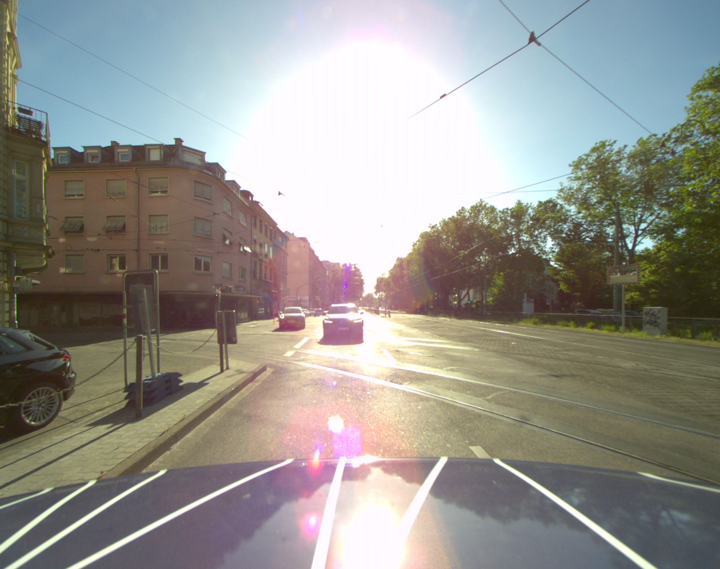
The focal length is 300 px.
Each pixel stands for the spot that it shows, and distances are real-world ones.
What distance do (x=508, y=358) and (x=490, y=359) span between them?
0.66m

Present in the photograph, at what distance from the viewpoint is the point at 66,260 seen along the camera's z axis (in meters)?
23.6

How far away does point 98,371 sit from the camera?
779 centimetres

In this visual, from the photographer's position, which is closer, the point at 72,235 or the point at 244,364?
the point at 244,364

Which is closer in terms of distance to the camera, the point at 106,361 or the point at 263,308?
the point at 106,361

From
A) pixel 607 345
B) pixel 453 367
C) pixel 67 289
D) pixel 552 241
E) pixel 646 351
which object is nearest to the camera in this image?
pixel 453 367

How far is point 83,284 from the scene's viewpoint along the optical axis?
23.4 metres

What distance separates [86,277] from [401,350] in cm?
2704

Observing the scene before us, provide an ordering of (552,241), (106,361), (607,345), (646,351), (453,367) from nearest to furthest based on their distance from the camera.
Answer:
(453,367)
(106,361)
(646,351)
(607,345)
(552,241)

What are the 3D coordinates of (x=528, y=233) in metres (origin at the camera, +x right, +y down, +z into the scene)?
(25.25, -7.52, 47.51)

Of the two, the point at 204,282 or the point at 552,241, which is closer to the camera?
the point at 204,282

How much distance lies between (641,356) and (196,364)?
14.0 m

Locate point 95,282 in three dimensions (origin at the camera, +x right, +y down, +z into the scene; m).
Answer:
(-21.67, -0.16, 23.34)

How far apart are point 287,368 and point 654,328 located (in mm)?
16919

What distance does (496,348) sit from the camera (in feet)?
37.8

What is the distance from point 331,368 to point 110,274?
25.3 meters

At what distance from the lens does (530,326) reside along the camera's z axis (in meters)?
22.6

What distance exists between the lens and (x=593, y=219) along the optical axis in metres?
35.0

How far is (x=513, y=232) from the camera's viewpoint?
46630 millimetres

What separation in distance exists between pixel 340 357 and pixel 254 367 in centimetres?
278

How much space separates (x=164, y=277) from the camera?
23.3 m

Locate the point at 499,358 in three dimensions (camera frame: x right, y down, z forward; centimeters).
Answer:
(432, 235, 946)

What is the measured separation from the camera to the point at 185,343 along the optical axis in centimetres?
1344
